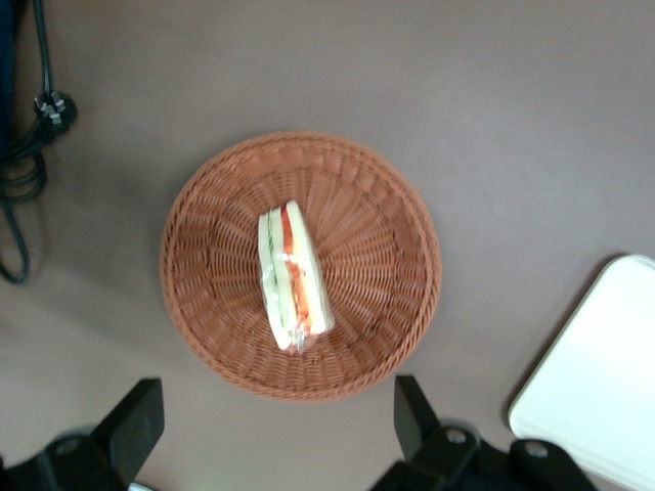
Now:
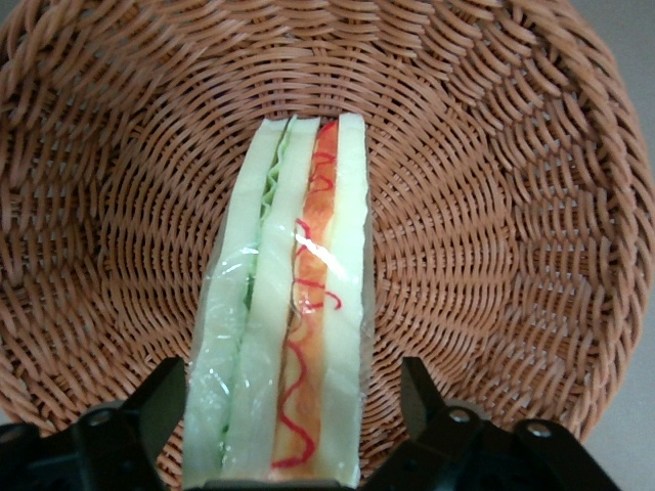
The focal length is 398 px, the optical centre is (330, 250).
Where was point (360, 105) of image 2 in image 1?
[294, 193]
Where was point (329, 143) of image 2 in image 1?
[286, 218]
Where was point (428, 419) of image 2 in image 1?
on the gripper
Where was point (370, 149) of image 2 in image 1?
[305, 205]
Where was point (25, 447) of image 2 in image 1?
on the gripper
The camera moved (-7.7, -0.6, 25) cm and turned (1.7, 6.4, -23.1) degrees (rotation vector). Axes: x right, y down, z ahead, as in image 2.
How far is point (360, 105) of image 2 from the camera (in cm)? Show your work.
Match in image 1: (294, 193)
Lens distortion: small
Without the rotation = (294, 193) rotated by (-1.7, -6.4, 23.1) degrees = (273, 186)
Shift in x = 273 - 360 = -87 px
Pixels from centre = 273 - 330 = -57 px
Depth = (focal length * move right - pixels from centre * move ahead) / shift = (398 * (-7.7) - (-57) * 25) / (-87) = (-3064.6 - (-1425)) / (-87) = -1639.6 / (-87) = 18.8 cm
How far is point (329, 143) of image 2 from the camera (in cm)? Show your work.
Match in image 1: (286, 218)
Lens distortion: small
Without the rotation = (286, 218) rotated by (-1.7, -6.4, 23.1) degrees = (256, 205)
Shift in x = 256 - 329 = -73 px
Pixels from centre = 256 - 330 = -74 px
Depth = (focal length * move right - pixels from centre * move ahead) / shift = (398 * (-7.7) - (-74) * 25) / (-73) = (-3064.6 - (-1850)) / (-73) = -1214.6 / (-73) = 16.6 cm
